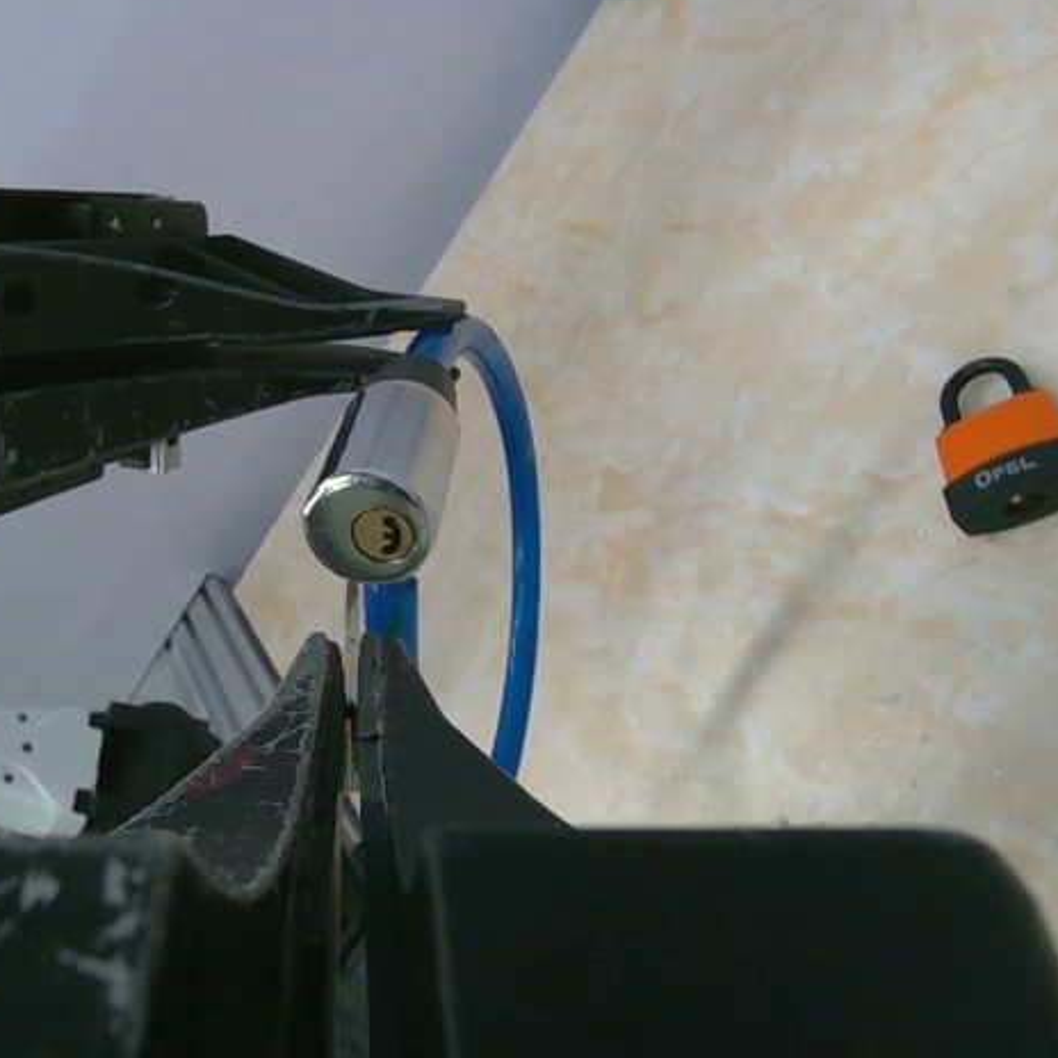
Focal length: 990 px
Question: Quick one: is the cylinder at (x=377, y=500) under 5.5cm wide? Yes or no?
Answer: Yes

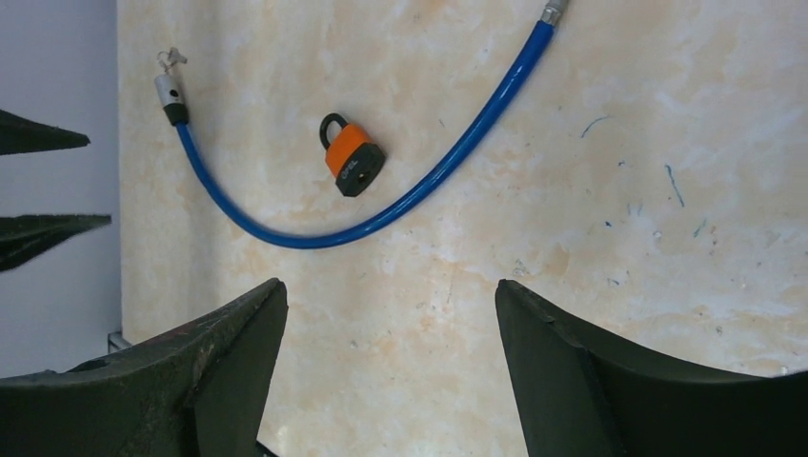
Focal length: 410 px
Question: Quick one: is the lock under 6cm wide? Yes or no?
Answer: Yes

